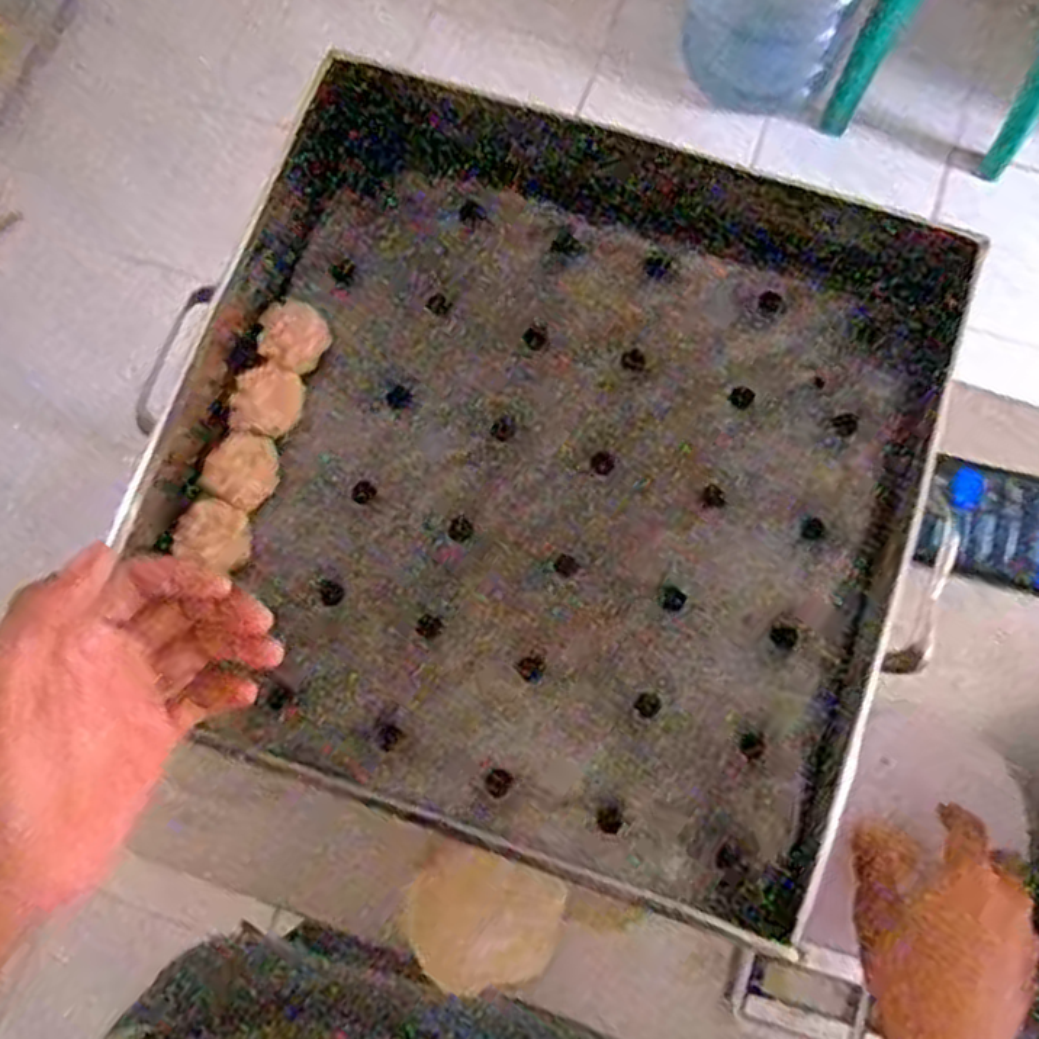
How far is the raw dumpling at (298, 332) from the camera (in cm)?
63.9
